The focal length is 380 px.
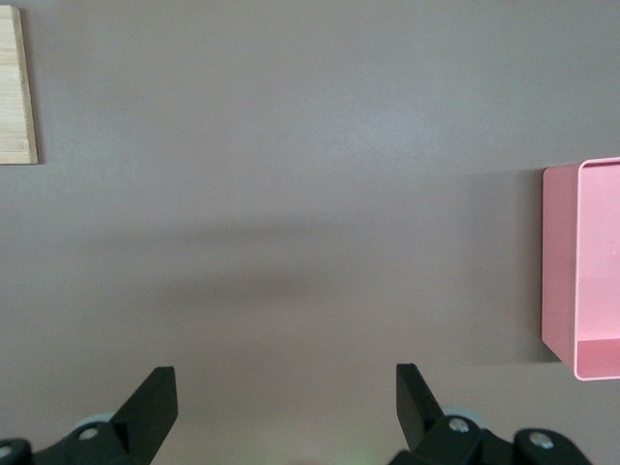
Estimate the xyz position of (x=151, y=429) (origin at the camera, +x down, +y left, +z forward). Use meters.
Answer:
(0.067, 0.055, 0.127)

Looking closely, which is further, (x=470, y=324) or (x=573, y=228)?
(x=470, y=324)

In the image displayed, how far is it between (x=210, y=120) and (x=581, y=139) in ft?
1.943

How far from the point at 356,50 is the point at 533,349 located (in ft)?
1.912

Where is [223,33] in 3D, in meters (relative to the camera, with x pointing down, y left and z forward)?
(-0.314, 0.139, 0.582)

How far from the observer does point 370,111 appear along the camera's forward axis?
59.3 cm

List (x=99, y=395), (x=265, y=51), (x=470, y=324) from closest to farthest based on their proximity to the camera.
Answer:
(x=265, y=51) → (x=470, y=324) → (x=99, y=395)

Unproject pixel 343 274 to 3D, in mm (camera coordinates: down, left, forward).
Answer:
(69, -53, 638)

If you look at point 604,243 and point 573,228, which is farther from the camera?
point 604,243

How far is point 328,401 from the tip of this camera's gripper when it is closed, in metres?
0.571

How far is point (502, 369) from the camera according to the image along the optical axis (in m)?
0.655

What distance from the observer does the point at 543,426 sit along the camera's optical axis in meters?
0.670

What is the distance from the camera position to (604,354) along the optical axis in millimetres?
598

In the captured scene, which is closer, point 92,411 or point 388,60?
point 388,60

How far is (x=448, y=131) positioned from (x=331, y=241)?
257 mm

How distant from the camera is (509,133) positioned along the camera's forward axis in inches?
23.26

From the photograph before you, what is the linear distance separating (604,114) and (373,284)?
1.476 feet

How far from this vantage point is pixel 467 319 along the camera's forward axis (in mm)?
643

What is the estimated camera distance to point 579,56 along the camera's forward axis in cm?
56.8

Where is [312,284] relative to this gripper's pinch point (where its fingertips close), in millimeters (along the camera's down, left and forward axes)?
(26, -11, 479)

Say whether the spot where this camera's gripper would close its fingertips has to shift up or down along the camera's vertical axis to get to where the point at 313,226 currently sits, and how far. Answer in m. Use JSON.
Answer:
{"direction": "up", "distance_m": 0.073}

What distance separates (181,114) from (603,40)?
66.0cm

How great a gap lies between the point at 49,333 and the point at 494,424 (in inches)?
32.35

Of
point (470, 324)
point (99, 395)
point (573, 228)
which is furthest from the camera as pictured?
point (99, 395)

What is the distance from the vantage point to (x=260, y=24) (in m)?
0.578

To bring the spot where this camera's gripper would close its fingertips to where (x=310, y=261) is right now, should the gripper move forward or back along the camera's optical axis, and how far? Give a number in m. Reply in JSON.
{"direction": "forward", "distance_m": 0.472}

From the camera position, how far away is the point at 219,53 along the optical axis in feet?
1.927
